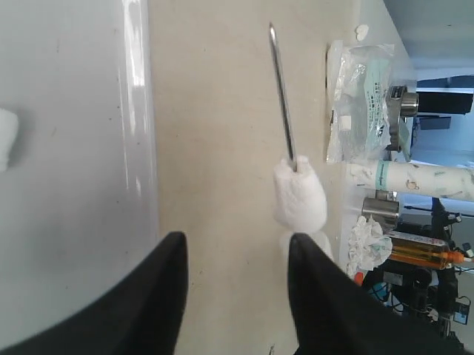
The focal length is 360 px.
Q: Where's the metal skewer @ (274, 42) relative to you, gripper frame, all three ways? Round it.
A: 4 cm right, 5 cm up and 32 cm forward
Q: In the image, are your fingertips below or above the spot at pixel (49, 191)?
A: below
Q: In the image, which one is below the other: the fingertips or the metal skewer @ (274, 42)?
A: the fingertips
